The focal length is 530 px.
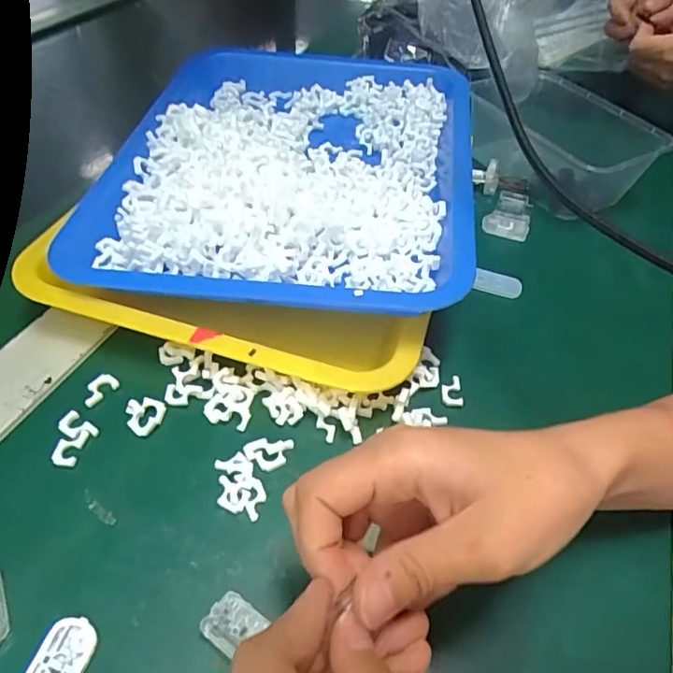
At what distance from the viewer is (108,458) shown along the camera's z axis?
0.284 metres

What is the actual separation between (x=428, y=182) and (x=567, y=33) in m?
0.498

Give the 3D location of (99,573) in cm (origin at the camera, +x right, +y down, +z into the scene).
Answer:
(-11.1, 11.1, 24.6)

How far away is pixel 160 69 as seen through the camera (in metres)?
1.168

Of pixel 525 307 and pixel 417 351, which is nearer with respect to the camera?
pixel 417 351

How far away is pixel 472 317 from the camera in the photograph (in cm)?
38.2

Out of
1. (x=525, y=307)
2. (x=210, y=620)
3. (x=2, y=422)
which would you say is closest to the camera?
(x=210, y=620)

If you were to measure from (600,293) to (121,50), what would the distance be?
1087 millimetres

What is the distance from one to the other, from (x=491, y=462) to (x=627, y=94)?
2.114ft

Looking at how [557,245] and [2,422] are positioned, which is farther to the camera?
[557,245]

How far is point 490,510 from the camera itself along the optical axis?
0.178m

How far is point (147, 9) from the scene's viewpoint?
3.520 ft

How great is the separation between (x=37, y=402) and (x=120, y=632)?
0.142 meters

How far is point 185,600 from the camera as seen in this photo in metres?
0.244

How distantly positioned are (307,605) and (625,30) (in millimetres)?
661

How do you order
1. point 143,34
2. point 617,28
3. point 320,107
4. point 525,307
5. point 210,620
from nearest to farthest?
point 210,620 → point 525,307 → point 320,107 → point 617,28 → point 143,34

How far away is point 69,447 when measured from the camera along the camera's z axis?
28.5cm

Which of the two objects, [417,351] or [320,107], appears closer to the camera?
[417,351]

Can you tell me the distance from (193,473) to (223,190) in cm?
18.6

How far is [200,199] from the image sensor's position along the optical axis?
0.345 meters

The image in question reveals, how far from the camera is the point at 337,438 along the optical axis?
0.993 feet

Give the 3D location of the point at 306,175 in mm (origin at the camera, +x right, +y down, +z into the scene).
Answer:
(-22, -118, 387)

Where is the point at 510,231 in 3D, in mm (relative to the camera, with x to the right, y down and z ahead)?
(146, -88, 442)
